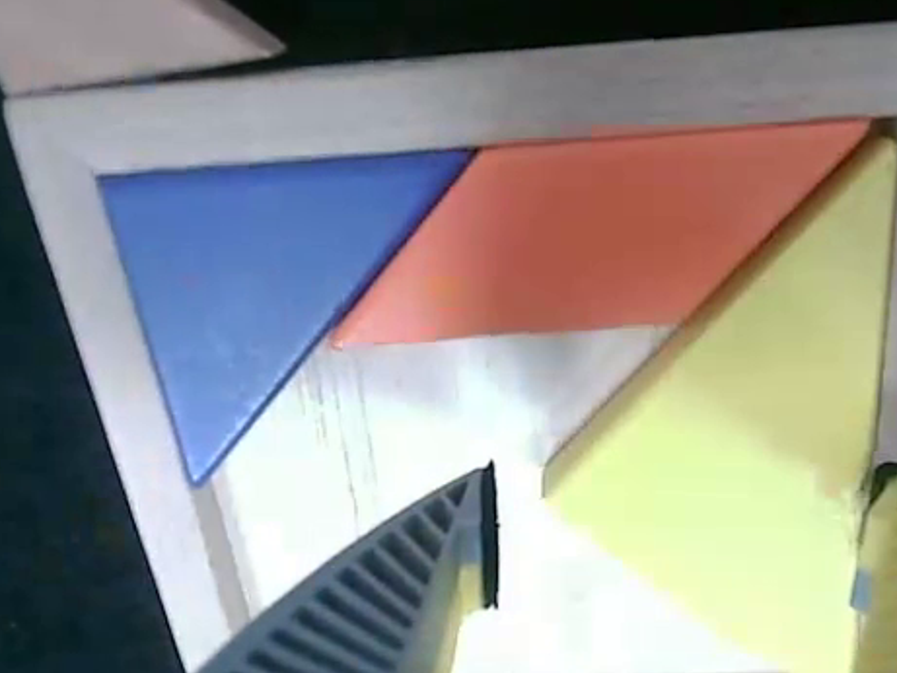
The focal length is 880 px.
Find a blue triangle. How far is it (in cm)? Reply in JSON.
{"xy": [248, 275], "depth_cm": 11.7}
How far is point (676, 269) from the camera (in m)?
0.12
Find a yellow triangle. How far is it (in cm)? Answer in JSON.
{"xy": [755, 432], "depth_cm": 12.9}
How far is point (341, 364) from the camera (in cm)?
12.6
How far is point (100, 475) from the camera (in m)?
0.14
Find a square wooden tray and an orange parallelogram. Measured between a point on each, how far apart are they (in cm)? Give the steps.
Square wooden tray: pixel (501, 92), depth ≈ 10.3 cm
Orange parallelogram: pixel (619, 236), depth ≈ 11.6 cm
Offset in the image plane ≈ 2.1 cm
Depth offset = 11.6 - 10.3 = 1.3 cm
Straight-line distance = √(offset in the image plane² + depth offset²) = √(2.1² + 1.3²) = 2.5 cm
